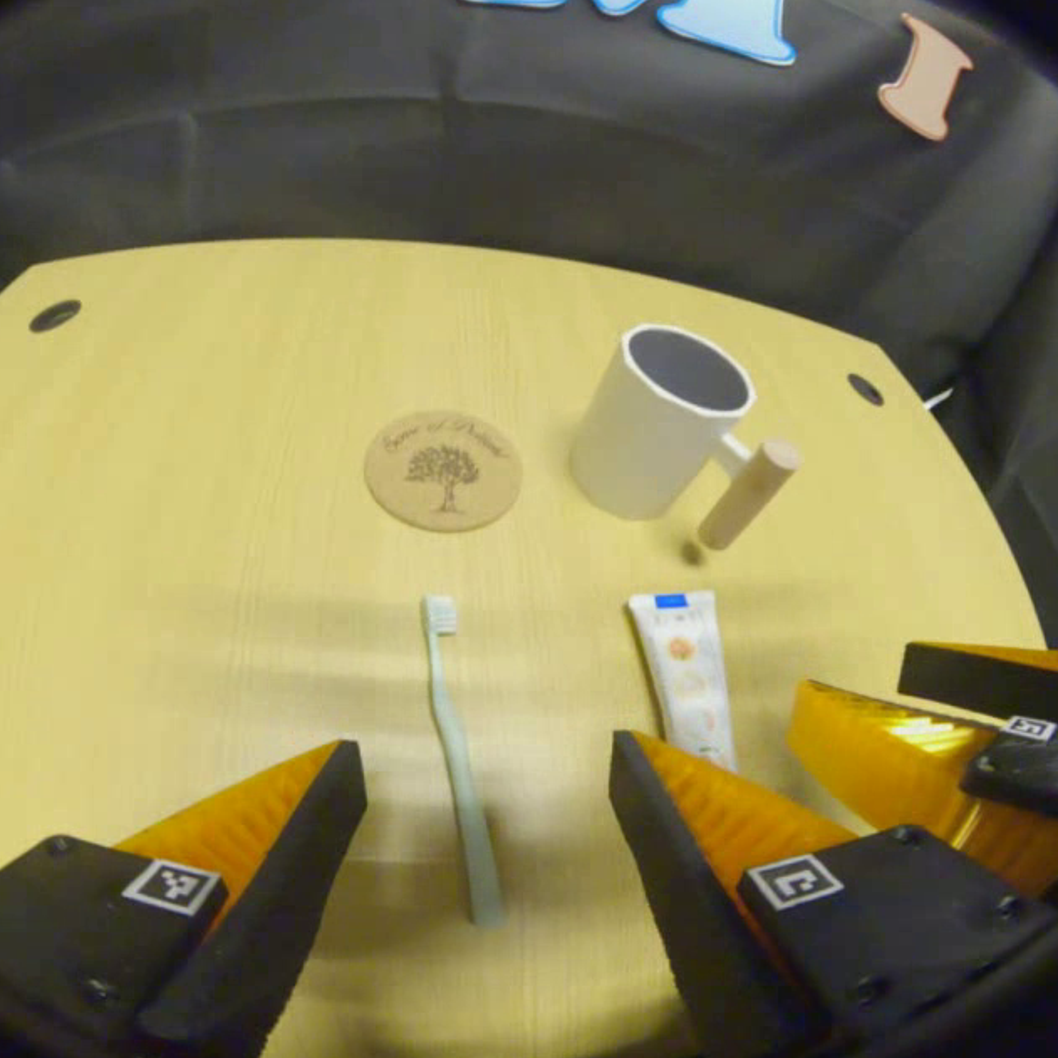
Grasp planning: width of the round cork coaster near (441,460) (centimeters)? 9.8 centimeters.
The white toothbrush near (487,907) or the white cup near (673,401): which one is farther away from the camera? The white cup.
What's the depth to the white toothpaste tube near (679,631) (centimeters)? 25.5 centimeters.
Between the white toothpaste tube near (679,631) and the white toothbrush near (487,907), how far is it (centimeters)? 17.9 centimeters.
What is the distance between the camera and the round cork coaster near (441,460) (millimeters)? 331 millimeters.
